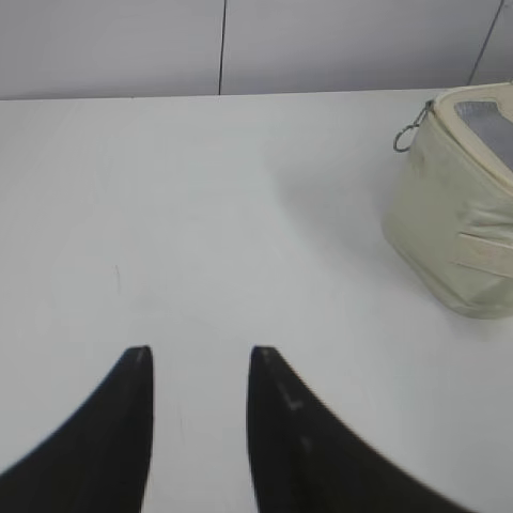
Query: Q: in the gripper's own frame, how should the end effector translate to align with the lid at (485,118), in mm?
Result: 230 millimetres to the right, 17 millimetres up
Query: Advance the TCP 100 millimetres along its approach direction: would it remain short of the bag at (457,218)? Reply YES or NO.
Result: YES
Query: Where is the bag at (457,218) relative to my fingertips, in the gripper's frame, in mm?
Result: 204 millimetres to the right, 55 millimetres down, 293 millimetres forward
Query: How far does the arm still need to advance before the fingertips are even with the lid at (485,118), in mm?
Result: 330 millimetres
